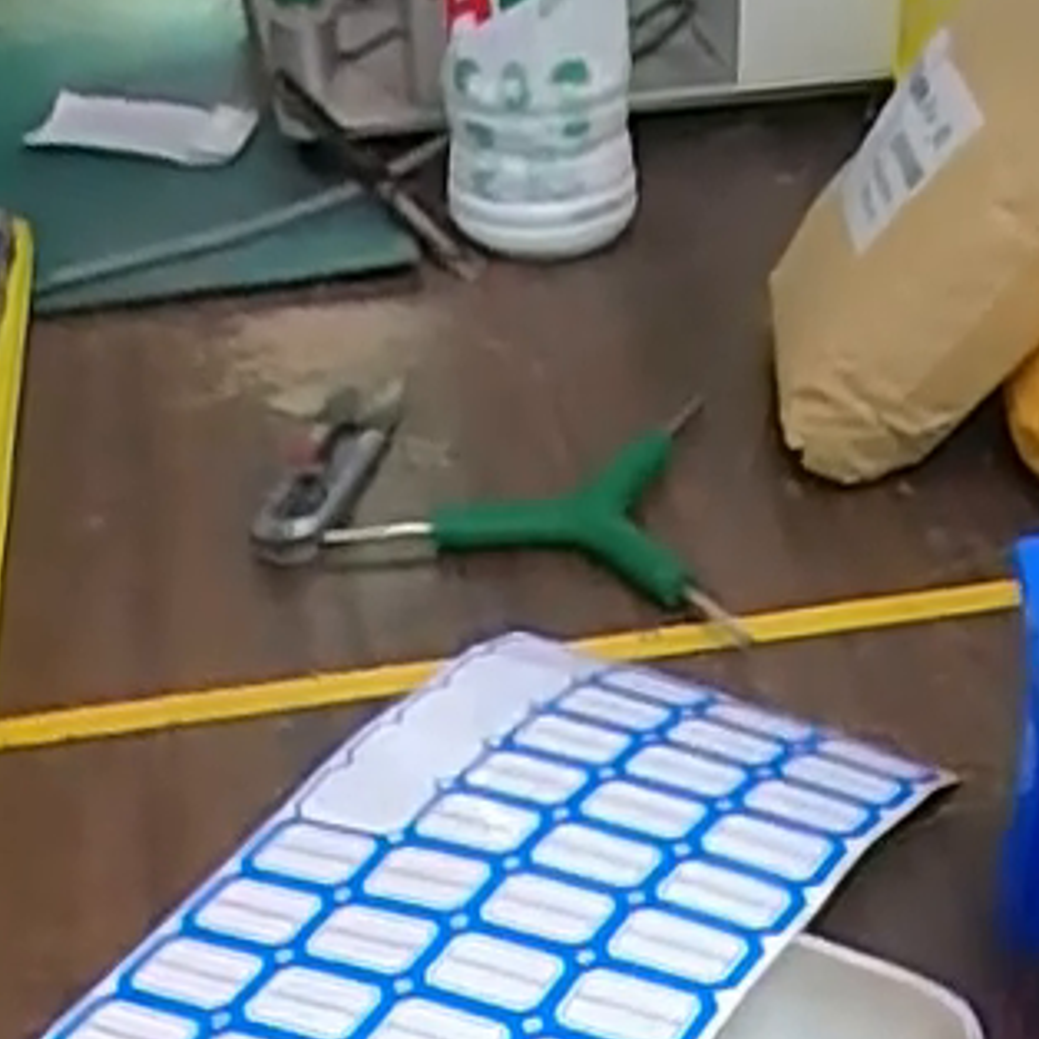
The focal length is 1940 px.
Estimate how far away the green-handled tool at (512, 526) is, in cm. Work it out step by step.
Edges: (316, 545), (667, 466)
True size across the view ≈ 10.2 cm
Size in pixels = sqrt((667 - 316)^2 + (545 - 466)^2) = 360 px
Distance from the camera = focal length * true size / size in pixels = 1940 * 10.2 / 360 = 55.0 cm
